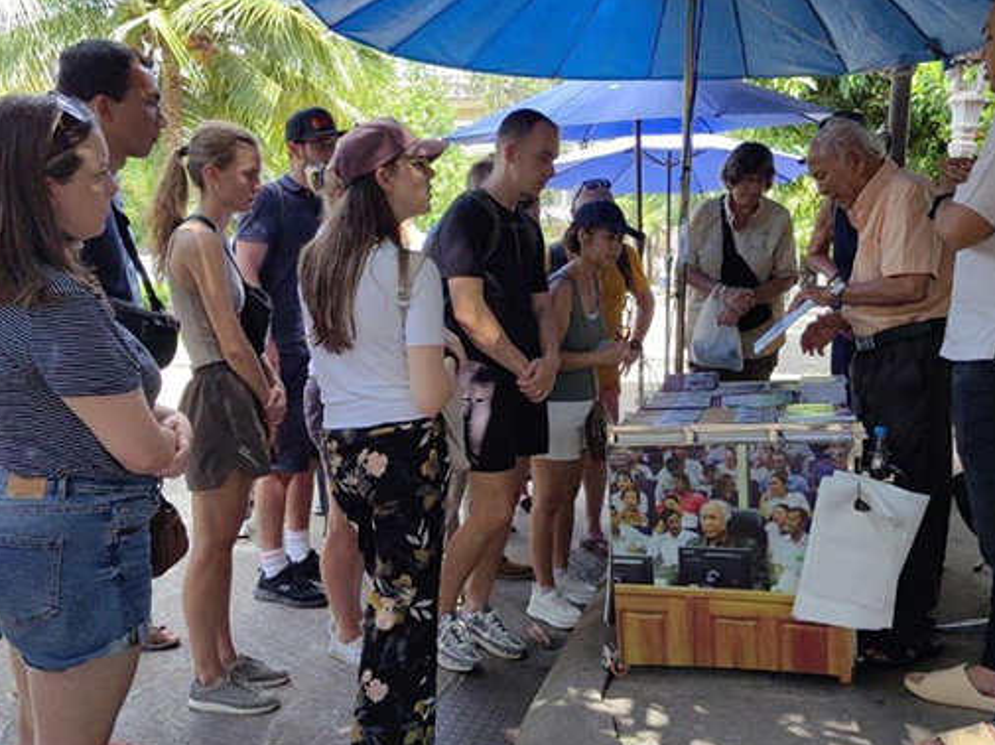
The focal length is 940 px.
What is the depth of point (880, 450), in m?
2.967
